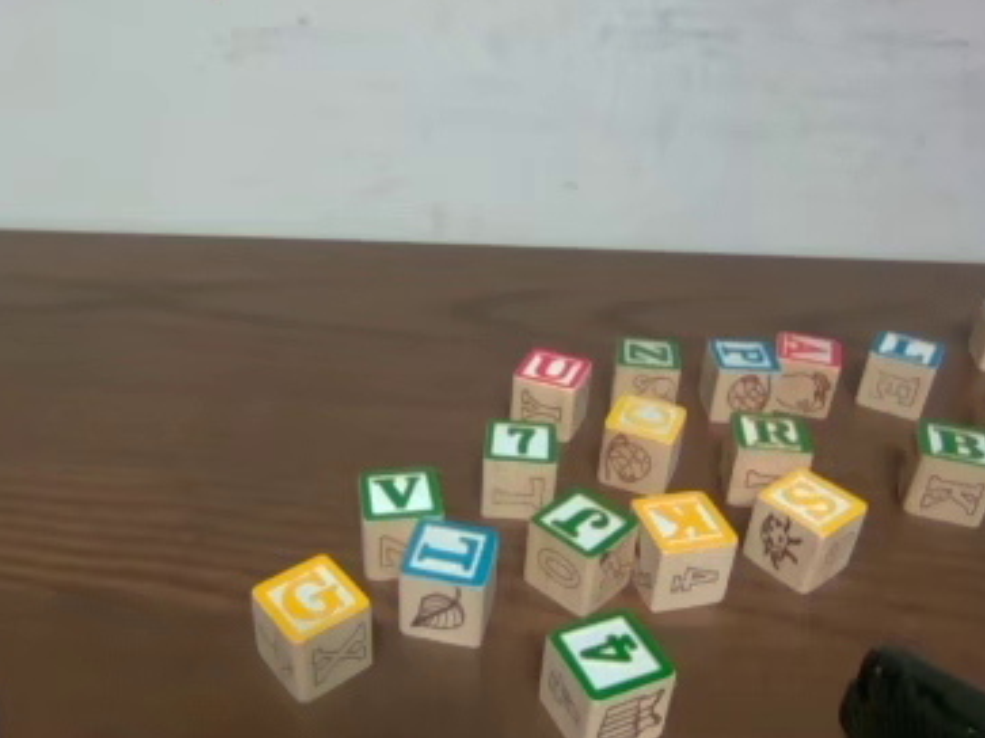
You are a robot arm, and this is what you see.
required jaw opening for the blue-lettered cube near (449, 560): 3.3 centimetres
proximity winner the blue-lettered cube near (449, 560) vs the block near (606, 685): The block
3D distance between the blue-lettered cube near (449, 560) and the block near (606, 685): 6.9 centimetres
